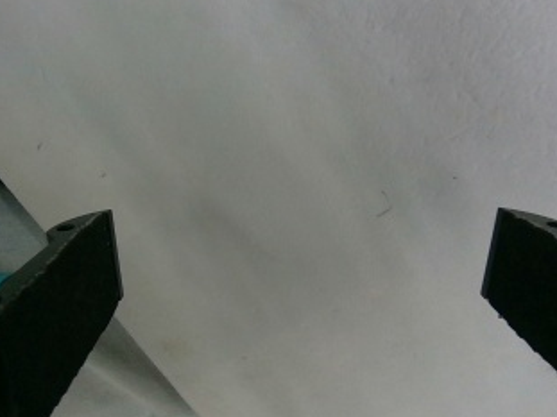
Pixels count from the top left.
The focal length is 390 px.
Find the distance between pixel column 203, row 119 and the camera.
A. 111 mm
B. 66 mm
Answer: A
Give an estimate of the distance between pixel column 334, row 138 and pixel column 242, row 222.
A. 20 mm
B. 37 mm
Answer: B
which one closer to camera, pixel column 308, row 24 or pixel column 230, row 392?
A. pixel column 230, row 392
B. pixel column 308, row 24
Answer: B
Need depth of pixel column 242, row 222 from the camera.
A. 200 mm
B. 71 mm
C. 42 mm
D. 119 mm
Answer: D
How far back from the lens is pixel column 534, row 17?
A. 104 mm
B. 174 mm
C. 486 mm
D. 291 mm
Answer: A
